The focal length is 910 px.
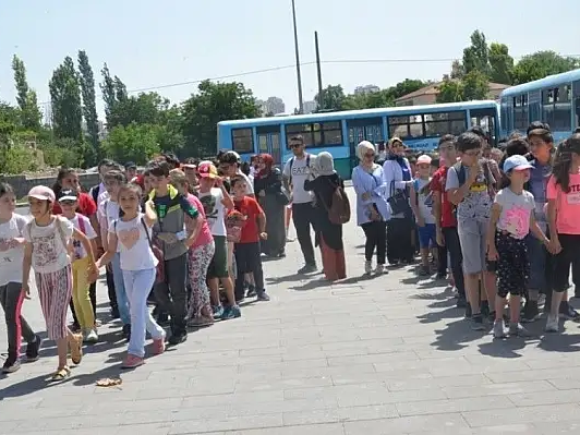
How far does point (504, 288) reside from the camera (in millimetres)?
7701

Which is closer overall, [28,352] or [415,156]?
[28,352]

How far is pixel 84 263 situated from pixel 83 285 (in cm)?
23

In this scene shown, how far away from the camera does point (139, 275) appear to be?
25.6 ft

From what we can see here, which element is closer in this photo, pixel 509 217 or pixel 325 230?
pixel 509 217

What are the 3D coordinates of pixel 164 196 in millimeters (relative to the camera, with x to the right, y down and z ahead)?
(-1193, -196, 8603)

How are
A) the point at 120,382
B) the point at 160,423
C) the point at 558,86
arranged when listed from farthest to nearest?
the point at 558,86 → the point at 120,382 → the point at 160,423

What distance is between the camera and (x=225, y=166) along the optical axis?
1163 cm

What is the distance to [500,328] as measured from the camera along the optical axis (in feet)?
25.6

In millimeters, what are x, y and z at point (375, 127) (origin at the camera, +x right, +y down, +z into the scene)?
(3400, -3598, 36326)

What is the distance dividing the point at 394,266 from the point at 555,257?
520 centimetres

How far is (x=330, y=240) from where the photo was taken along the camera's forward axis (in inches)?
468

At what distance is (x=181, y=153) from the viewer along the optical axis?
77.3 meters

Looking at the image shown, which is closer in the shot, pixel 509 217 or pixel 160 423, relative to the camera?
pixel 160 423

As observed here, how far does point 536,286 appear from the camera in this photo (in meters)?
8.61

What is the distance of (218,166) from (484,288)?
475 cm

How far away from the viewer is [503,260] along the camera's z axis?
304 inches

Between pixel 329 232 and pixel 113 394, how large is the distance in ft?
17.9

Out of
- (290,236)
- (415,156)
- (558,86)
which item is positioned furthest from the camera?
(558,86)

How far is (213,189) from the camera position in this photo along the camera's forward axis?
9.93 m

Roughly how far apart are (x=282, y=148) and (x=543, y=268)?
2732cm

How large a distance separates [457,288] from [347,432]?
4.08 m

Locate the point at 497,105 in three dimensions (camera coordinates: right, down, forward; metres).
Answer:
(8.25, -4.46, 36.43)
